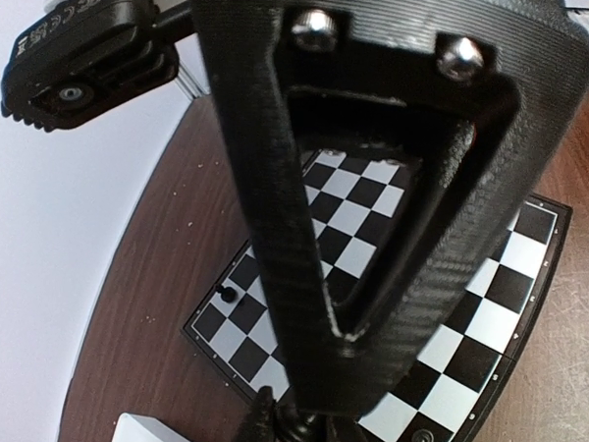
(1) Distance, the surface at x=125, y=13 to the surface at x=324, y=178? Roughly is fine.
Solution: about 0.30 metres
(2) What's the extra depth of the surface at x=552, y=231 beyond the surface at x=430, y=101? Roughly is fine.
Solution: about 0.16 metres
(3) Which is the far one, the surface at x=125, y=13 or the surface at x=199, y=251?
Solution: the surface at x=199, y=251
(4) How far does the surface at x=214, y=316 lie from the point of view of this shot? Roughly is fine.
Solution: about 0.31 metres
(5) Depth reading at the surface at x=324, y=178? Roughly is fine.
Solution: about 0.35 metres
